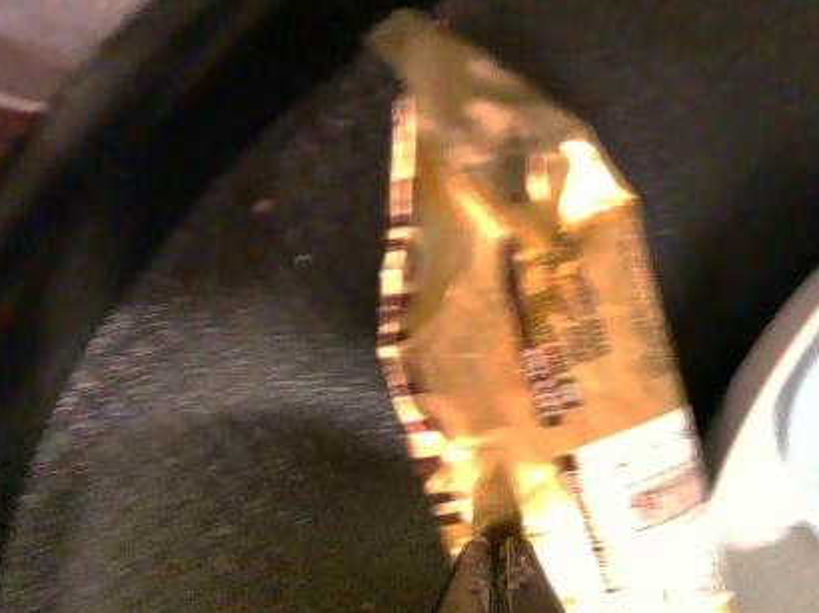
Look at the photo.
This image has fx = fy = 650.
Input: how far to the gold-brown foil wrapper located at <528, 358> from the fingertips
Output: roughly 3.2 centimetres
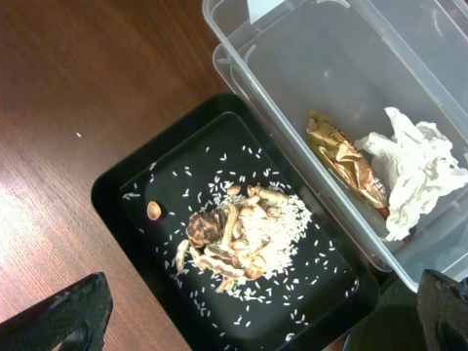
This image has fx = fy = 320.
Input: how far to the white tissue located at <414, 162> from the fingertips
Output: roughly 26.8 centimetres
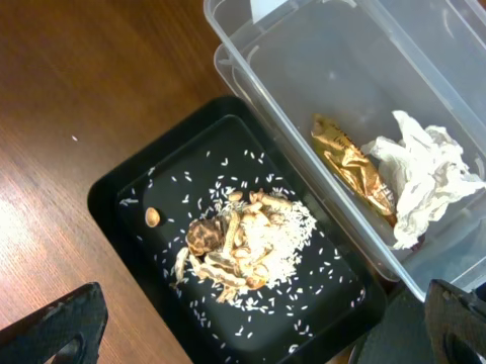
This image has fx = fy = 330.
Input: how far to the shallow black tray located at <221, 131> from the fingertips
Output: roughly 28.6 centimetres
